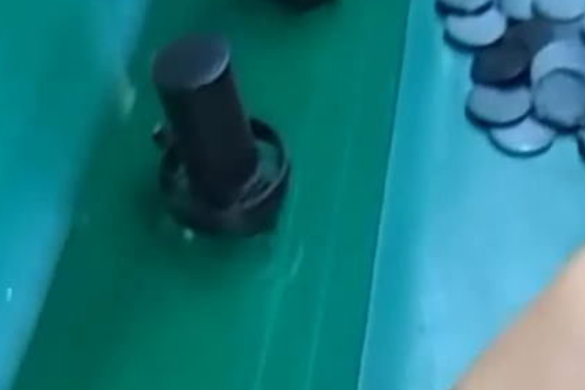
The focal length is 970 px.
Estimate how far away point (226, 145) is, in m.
0.641
